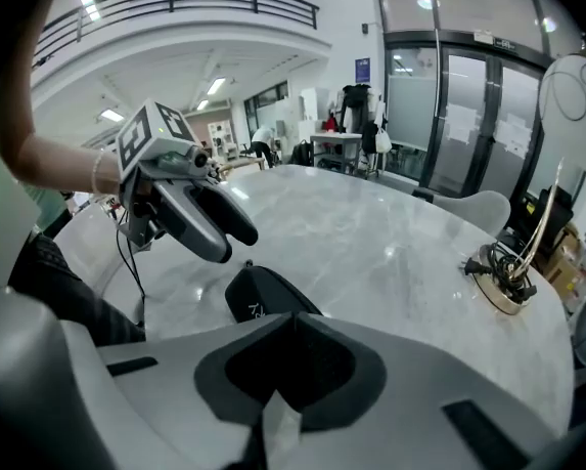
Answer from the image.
The distance from the camera to point (288, 102) is 2.83 m.
The distance from the camera to point (327, 168) is 2.88 m.
The distance from the camera to point (377, 211) is 0.34 m.
The distance from the camera to point (300, 146) is 2.06 m.
The distance from the camera to point (366, 160) is 2.43 m.
The distance from the camera to point (189, 144) is 0.15 m.
The distance between the camera and point (191, 146) comes out to 0.15 m.
